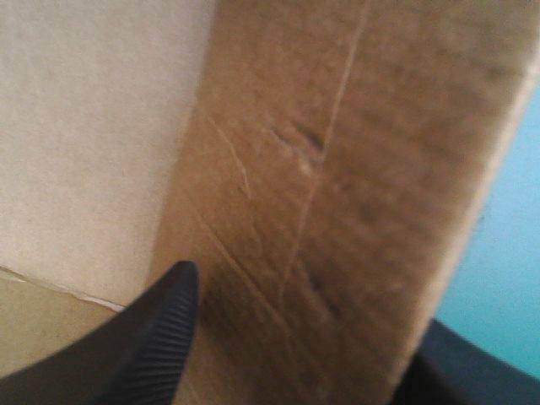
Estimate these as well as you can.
Prompt: Depth reading at the surface at (412, 148)?
Options: 7.9 cm | 12.3 cm | 29.8 cm | 19.2 cm
Response: 7.9 cm

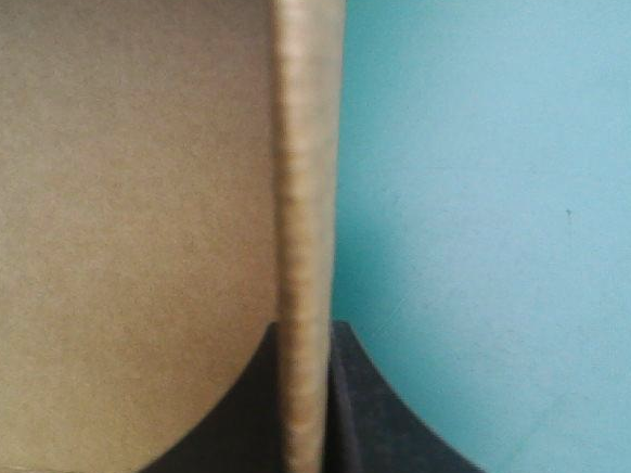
Prompt: Depth reading at the surface at (453, 167)?
Options: 13.5 cm | 29.0 cm
Response: 29.0 cm

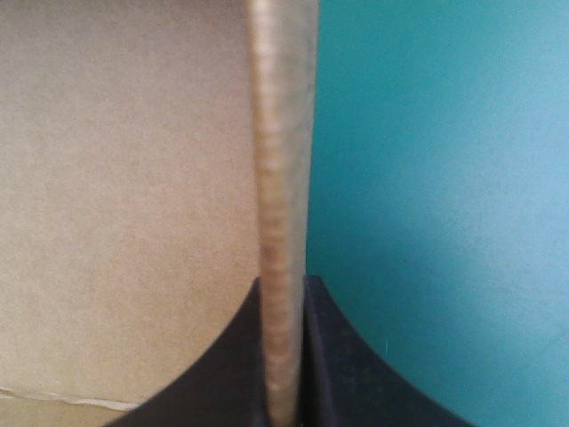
Prompt: Depth reading at the surface at (365, 237)?
Options: 31.1 cm | 17.3 cm
Response: 31.1 cm

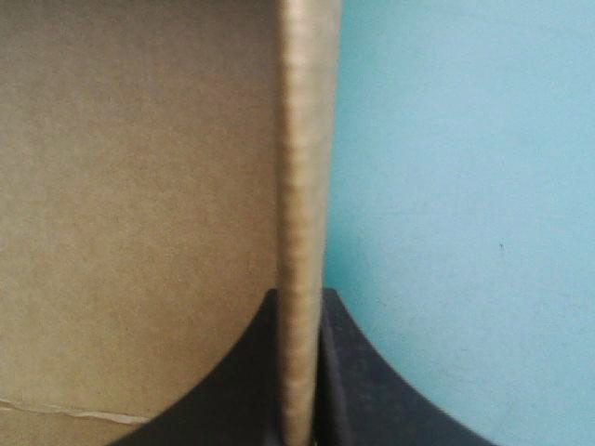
Prompt: Depth reading at the surface at (547, 113)?
Options: 50.5 cm | 30.7 cm | 18.7 cm | 11.3 cm
Response: 30.7 cm

